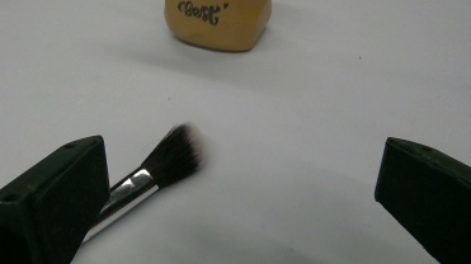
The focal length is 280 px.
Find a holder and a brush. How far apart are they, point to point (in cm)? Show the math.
Holder: at (221, 13), depth ≈ 18.7 cm
Brush: at (159, 169), depth ≈ 13.5 cm
Difference across the image ≈ 10.4 cm
Depth difference = 18.7 - 13.5 = 5.2 cm
Distance = √(difference across the image² + depth difference²) = √(10.4² + 5.2²) = 11.6 cm
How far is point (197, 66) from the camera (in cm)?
20.6
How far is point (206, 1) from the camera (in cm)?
18.3
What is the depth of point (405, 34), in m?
0.223
